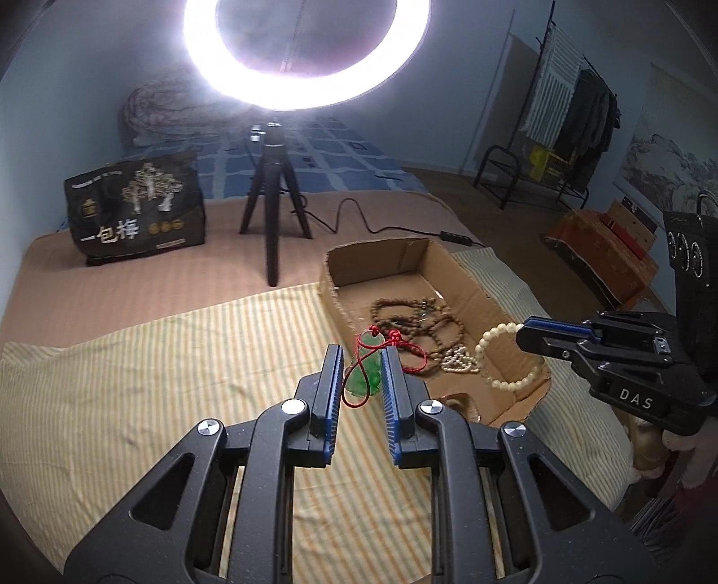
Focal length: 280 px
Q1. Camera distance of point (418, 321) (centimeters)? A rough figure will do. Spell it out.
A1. thirty-four centimetres

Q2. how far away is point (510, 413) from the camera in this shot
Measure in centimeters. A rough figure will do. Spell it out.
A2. twenty-four centimetres

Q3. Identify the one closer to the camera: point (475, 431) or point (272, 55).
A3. point (475, 431)

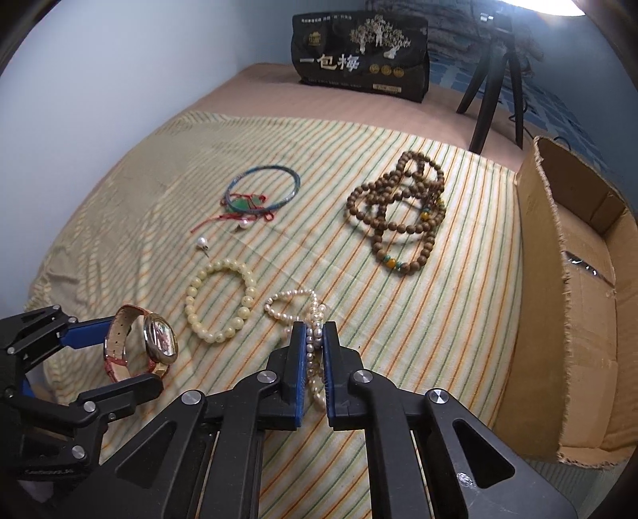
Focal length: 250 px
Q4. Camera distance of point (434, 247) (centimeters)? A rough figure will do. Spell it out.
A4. sixteen centimetres

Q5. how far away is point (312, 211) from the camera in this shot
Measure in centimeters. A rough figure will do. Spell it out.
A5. nineteen centimetres

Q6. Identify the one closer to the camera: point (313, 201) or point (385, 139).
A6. point (313, 201)

